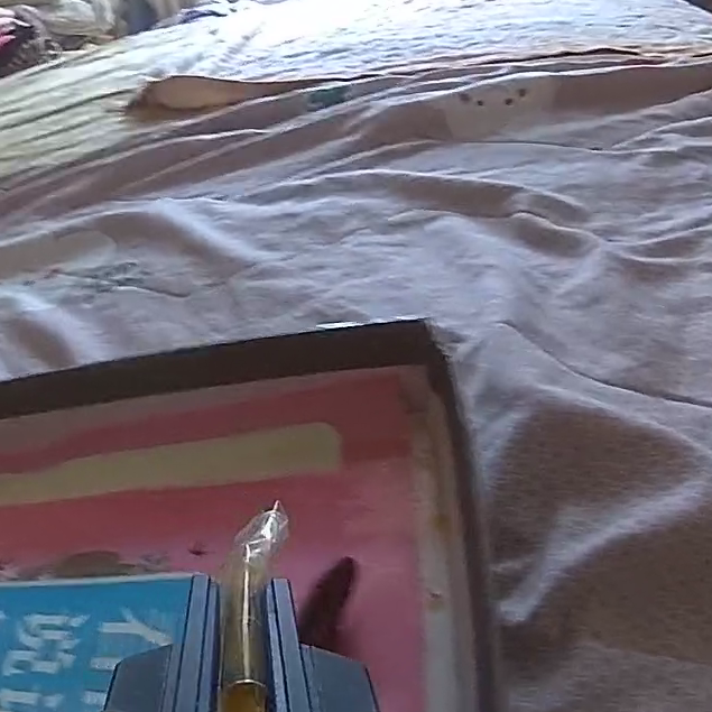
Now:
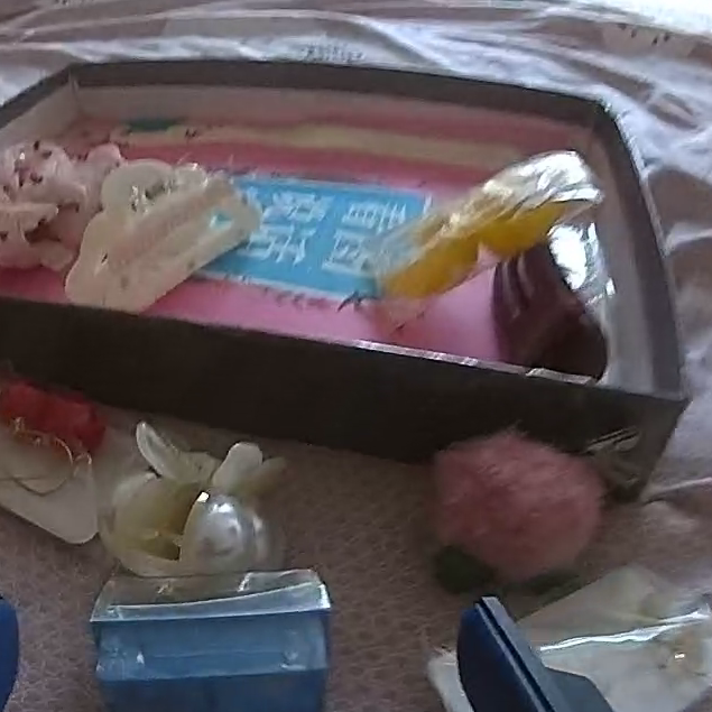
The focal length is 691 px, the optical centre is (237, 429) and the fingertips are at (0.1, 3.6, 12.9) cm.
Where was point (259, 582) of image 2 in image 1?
out of view
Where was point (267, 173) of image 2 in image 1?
[18, 572]
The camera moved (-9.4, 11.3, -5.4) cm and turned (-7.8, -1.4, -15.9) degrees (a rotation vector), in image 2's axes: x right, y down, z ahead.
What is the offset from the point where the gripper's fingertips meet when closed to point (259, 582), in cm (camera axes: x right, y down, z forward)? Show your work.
In image 1: out of view, so can't triangulate
Depth by eye: about 12.8 cm
Right of the camera = (x - centre x) * depth / focal length = (259 - 237) * 12.8 / 691 = 0.4 cm
Down from the camera = (y - centre y) * depth / focal length = (582 - 429) * 12.8 / 691 = 2.8 cm
Offset = (right, down, depth) - fingertips = (0.4, 2.8, 12.8) - (0.1, 3.6, 12.9) = (0.3, -0.8, -0.1) cm
Between the fingers? yes
